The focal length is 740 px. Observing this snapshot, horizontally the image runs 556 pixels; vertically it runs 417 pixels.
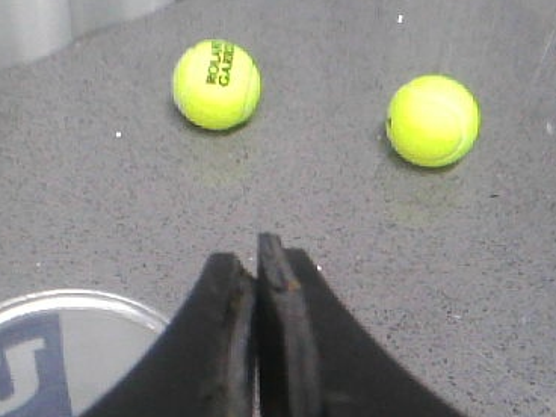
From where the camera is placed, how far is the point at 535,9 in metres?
0.74

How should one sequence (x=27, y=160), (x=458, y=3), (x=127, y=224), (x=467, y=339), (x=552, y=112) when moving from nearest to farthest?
(x=467, y=339) < (x=127, y=224) < (x=27, y=160) < (x=552, y=112) < (x=458, y=3)

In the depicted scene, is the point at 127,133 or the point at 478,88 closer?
the point at 127,133

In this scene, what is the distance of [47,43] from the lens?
660 mm

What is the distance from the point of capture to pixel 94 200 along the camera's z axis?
517 mm

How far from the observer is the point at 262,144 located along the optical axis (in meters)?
0.57

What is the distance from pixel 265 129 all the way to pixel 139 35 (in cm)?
17.4

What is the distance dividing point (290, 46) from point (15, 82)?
0.799 feet

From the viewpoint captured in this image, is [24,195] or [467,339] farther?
[24,195]

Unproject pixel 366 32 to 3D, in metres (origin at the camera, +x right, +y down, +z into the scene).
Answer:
(0.084, -0.167, 0.694)

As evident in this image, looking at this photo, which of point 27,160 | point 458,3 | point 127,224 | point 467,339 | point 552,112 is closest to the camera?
point 467,339

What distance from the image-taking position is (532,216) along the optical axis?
21.01 inches

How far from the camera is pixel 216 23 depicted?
0.69 metres

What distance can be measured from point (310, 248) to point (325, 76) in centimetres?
20.1

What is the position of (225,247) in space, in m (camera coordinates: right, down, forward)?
(-0.035, 0.025, 0.496)

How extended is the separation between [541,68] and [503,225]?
21.4cm

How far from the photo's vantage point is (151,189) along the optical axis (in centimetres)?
52.8

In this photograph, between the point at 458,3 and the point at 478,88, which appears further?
the point at 458,3

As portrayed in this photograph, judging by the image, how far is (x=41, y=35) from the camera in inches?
25.65

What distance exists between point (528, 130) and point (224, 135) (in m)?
0.24

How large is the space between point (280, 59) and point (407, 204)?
19.8 cm

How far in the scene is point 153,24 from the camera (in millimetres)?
684

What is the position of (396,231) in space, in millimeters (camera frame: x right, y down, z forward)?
(81, 16, 515)
